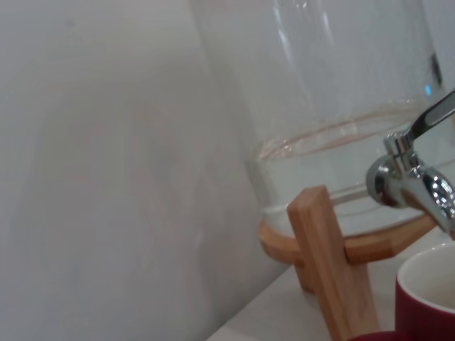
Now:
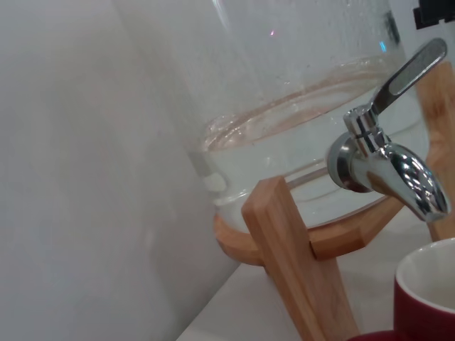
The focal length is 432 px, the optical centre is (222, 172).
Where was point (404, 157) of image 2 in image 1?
[435, 179]
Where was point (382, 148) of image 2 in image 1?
[415, 168]
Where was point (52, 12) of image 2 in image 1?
[143, 38]
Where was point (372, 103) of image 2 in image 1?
[409, 130]
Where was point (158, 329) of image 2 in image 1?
[196, 326]
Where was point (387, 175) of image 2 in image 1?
[418, 192]
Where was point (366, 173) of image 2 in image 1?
[400, 190]
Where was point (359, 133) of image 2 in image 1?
[396, 153]
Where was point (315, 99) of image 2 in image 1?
[361, 126]
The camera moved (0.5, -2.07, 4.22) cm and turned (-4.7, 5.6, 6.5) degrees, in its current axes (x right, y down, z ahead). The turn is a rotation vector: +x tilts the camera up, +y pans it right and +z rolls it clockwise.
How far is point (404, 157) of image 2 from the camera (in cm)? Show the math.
In image 1: (435, 179)
Lens distortion: small
With the camera's turn undone = (435, 179) rotated by (4.7, -5.6, -6.5) degrees = (383, 123)
Disparity in y = 123 − 157 = -34 px
Pixels from centre = 123 − 172 = -49 px
Depth = (focal length × move down − pixels from centre × move ahead) / disparity = (432 × (-2.07) − (-49) × 4.22) / (-34) = (-894.24 − (-206.78)) / (-34) = -687.46 / (-34) = 20.2 cm
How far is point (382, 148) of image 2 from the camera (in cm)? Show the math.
In image 1: (415, 168)
Lens distortion: small
With the camera's turn undone = (415, 168) rotated by (4.7, -5.6, -6.5) degrees = (364, 114)
Disparity in y = 114 − 148 = -34 px
Pixels from centre = 114 − 172 = -58 px
Depth = (focal length × move down − pixels from centre × move ahead) / disparity = (432 × (-2.07) − (-58) × 4.22) / (-34) = (-894.24 − (-244.76)) / (-34) = -649.48 / (-34) = 19.1 cm
